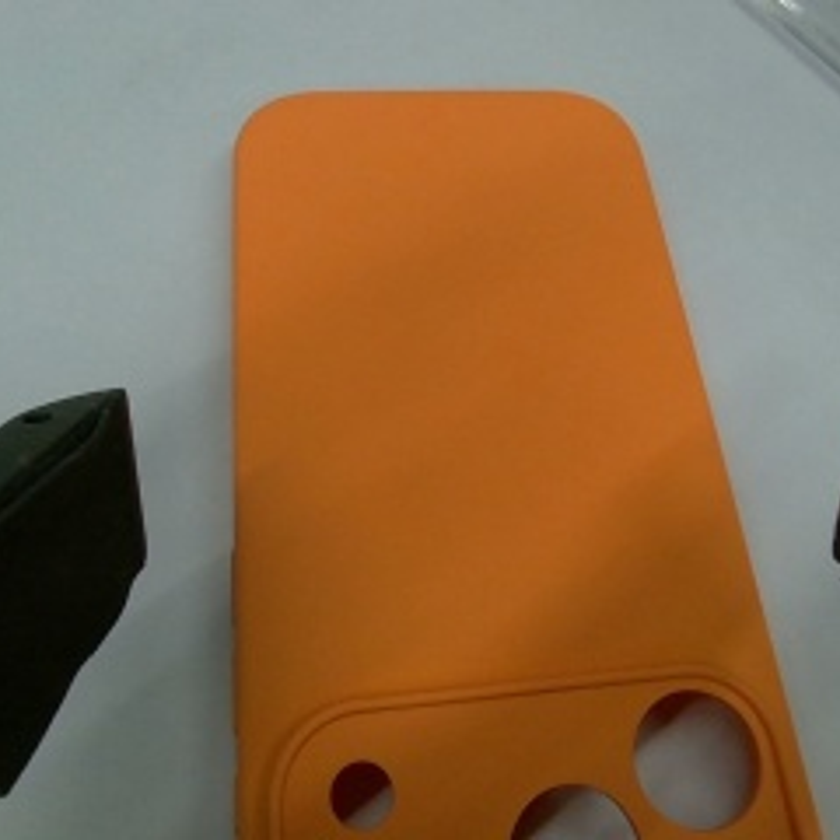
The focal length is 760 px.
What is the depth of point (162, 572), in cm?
11.6
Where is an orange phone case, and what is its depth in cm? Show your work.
Pixel: (470, 435)
Opposite edges: (236, 465), (722, 465)
Span in the image = 722 − 236 = 486 px
Actual span ≈ 7.4 cm
Distance from the camera = focal length × actual span ÷ span in the image = 760 × 7.4 ÷ 486 = 11.6 cm
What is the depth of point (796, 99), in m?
0.168
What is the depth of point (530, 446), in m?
0.116
